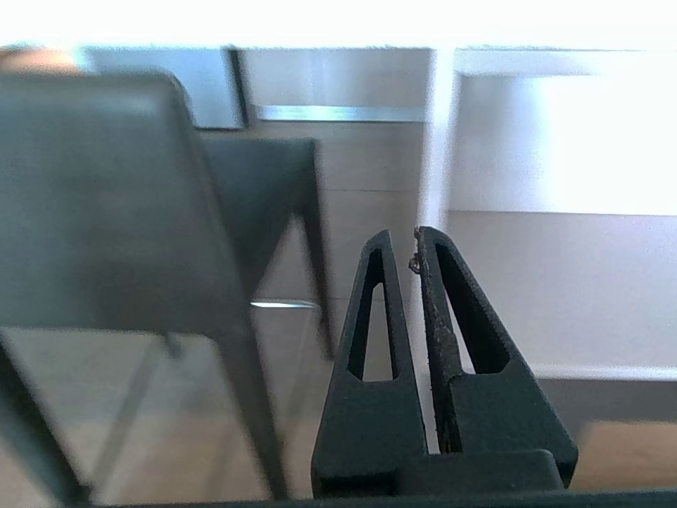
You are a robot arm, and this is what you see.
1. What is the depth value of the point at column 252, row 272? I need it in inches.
19.9
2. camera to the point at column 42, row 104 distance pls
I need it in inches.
13.2
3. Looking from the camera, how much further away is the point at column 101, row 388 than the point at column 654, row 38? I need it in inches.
32.4
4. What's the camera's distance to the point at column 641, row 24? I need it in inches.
10.6
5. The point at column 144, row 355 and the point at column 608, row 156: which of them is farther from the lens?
point at column 144, row 355
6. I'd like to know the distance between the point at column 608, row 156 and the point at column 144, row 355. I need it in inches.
43.2
